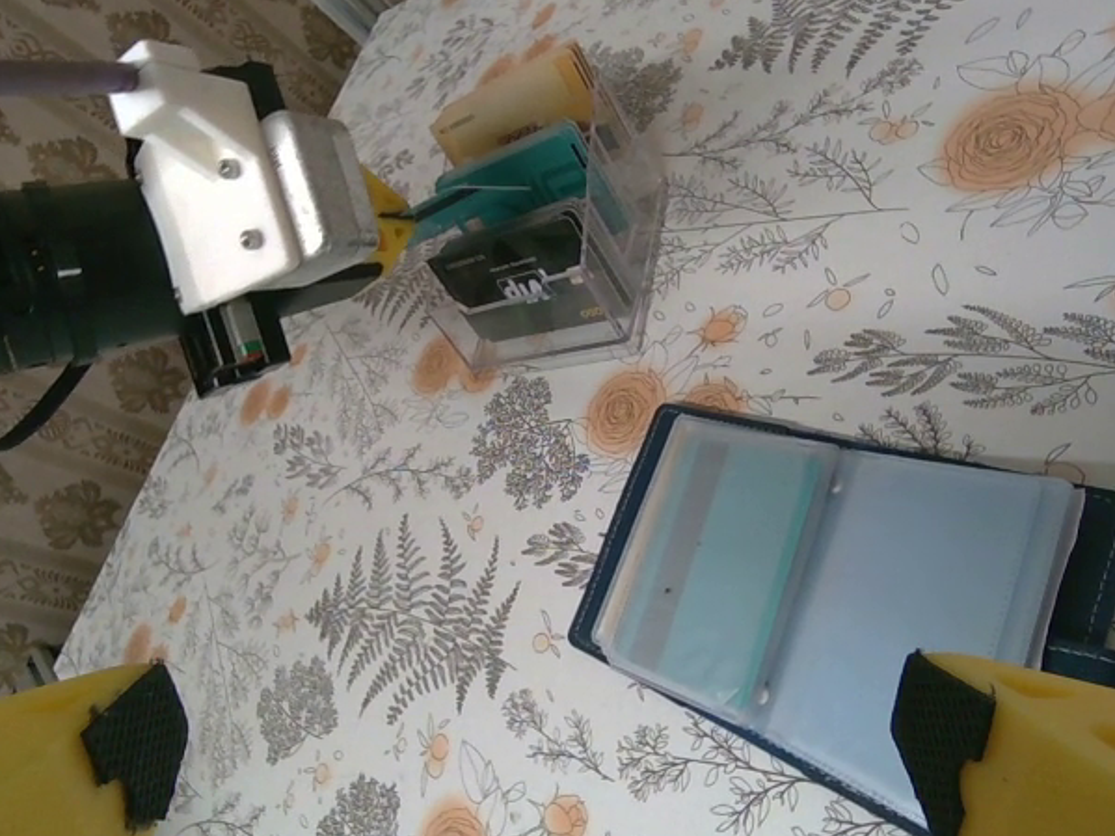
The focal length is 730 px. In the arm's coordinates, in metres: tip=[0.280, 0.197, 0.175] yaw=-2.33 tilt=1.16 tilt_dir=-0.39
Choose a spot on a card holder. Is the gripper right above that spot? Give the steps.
Card holder: pixel (1082, 607)
Going straight down, the gripper lands at: (903, 792)
Gap right in the picture: about 0.055 m
Gap up in the picture: about 0.037 m
Picture right, in the arm's axes = (cos(yaw), sin(yaw)) = (cos(-2.33), sin(-2.33)) = (-0.688, -0.725)
Picture up, in the arm's axes = (-sin(yaw), cos(yaw)) = (0.725, -0.688)
Move = gap right * picture right + gap up * picture up = 0.055 * (-0.688, -0.725) + 0.037 * (0.725, -0.688) = (-0.011, -0.065) m
Goal = tip + move = (0.280, 0.197) + (-0.011, -0.065) = (0.269, 0.132) m
Distance to move = sqrt((-0.011)^2 + (-0.065)^2) = 0.066 m
Lined up (within 0.02 m)? 0.066 >= 0.02, so no
